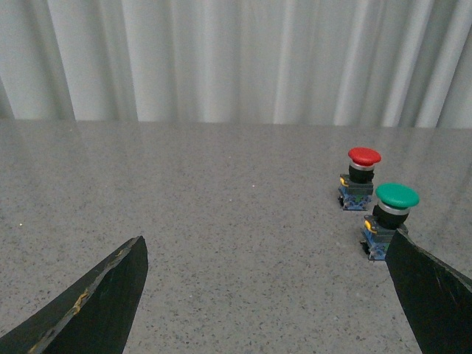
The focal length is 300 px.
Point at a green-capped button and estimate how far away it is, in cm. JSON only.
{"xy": [397, 196], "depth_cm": 27.5}
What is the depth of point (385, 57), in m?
0.627
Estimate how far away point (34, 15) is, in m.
0.609
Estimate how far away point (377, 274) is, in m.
0.288
